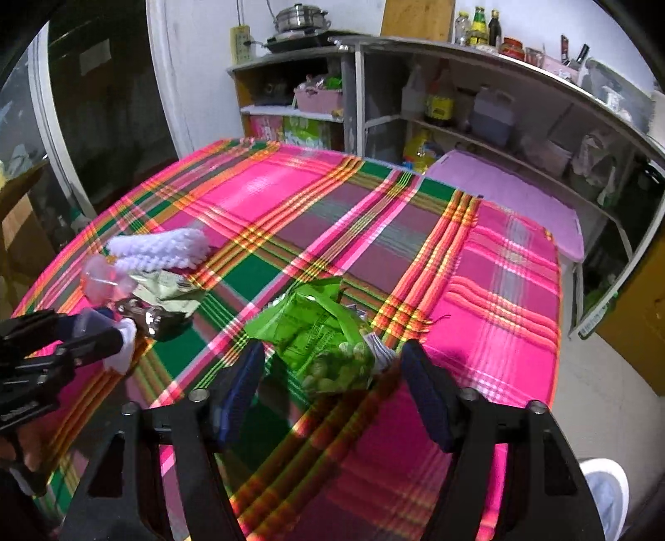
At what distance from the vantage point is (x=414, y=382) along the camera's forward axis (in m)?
0.097

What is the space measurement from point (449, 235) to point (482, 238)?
0.033 m

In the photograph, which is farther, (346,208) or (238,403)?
(346,208)

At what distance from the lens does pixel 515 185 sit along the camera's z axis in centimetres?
64.4

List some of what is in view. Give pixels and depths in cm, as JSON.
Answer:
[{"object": "green snack bag", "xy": [320, 337], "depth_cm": 12.1}, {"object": "cup", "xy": [127, 348], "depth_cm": 13.2}, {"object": "purple mat", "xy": [499, 196], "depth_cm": 59.6}]

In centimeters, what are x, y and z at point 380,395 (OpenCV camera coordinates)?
(2.6, 6.1, 12.4)

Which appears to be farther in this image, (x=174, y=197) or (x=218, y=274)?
(x=174, y=197)

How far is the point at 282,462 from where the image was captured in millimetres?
103

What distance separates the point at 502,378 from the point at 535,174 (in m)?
0.951

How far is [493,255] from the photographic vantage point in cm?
18.7

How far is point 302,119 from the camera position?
37.46 inches

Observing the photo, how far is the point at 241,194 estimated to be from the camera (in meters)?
0.271

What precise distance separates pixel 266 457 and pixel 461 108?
1118 millimetres

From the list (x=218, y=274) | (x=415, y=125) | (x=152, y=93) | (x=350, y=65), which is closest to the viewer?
(x=218, y=274)

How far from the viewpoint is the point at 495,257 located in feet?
0.605

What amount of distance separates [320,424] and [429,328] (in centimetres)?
8.6

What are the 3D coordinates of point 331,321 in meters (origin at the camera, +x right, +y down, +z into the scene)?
(0.001, 0.020, 0.124)

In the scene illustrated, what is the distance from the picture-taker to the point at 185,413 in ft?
0.206
